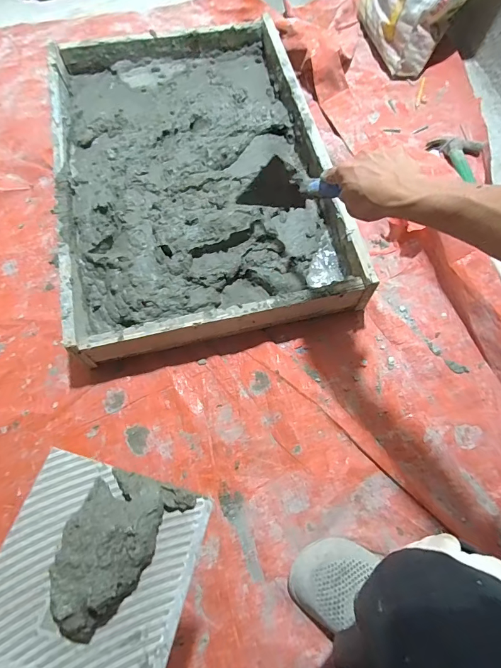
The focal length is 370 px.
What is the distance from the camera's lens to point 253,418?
0.651 m

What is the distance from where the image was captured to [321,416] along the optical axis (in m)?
0.649

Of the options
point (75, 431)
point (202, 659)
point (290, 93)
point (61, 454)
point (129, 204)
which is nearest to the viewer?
point (61, 454)

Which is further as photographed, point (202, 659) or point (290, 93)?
point (290, 93)

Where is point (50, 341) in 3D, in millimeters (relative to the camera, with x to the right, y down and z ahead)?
(-376, 14, 702)

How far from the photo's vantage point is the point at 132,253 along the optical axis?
669 mm

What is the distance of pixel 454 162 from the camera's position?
82.8cm

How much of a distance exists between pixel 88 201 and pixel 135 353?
316 millimetres

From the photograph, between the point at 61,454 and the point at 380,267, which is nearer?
the point at 61,454

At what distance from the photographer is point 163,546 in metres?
0.315

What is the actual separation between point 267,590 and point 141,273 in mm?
548

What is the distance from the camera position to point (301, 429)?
63.6 centimetres

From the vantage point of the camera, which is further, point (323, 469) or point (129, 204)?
point (129, 204)

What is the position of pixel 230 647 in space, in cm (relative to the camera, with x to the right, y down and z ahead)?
(-2.8, 44.6, 53.2)

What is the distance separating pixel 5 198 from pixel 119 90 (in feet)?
1.214

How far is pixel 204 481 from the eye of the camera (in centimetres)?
61.5

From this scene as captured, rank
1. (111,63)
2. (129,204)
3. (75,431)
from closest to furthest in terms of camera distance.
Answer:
(75,431), (129,204), (111,63)

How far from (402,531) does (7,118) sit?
117.6 centimetres

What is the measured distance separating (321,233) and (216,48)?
0.594m

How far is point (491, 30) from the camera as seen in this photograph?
0.922 metres

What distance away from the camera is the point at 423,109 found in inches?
36.62

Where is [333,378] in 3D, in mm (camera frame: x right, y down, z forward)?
(150, 82, 679)

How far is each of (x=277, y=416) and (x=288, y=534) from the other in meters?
0.184
